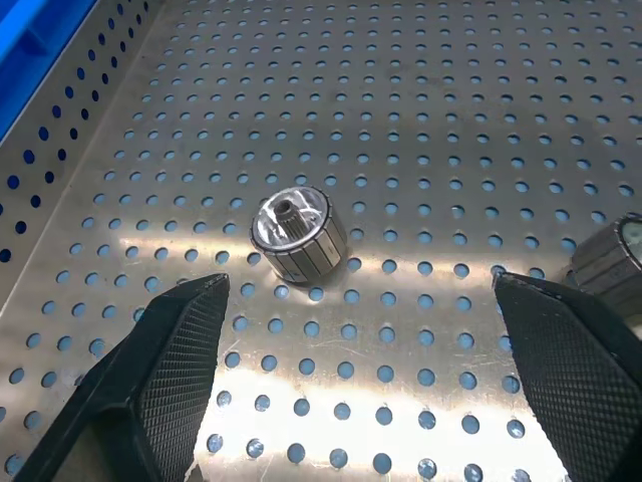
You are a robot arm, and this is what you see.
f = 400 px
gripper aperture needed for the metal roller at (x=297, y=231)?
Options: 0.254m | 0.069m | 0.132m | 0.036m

0.036m

